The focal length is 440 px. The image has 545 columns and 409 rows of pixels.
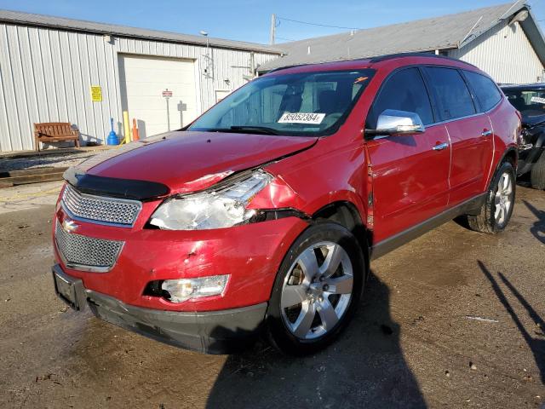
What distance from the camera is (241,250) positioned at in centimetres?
217

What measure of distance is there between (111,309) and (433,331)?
6.81 feet

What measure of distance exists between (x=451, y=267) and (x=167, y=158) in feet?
9.61

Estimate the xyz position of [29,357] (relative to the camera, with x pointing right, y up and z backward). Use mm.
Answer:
(-1534, -964, -2756)

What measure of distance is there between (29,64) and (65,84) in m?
1.30

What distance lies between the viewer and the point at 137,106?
17.9 m

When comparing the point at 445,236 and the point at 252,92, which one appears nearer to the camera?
the point at 252,92

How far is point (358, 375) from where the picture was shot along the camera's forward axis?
8.21 ft

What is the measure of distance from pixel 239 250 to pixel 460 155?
268 cm

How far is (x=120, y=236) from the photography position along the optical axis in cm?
222

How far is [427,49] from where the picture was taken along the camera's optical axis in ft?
52.7

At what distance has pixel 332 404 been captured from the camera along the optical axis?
228 centimetres

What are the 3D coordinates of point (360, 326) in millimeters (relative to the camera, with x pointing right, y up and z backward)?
(613, -850, -3039)

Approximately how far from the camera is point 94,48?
1609 cm

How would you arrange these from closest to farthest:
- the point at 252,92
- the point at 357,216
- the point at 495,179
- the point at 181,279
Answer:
the point at 181,279, the point at 357,216, the point at 252,92, the point at 495,179

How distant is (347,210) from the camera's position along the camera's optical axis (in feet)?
9.36

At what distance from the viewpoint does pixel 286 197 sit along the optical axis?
237 cm

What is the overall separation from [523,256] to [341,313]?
2.59 m

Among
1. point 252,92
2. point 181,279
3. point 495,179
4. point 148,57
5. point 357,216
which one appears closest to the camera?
point 181,279

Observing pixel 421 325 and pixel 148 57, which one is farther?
pixel 148 57

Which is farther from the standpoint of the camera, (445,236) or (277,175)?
(445,236)

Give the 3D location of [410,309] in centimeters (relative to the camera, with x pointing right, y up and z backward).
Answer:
(104, -79, -329)

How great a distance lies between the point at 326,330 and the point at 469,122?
2.63 meters
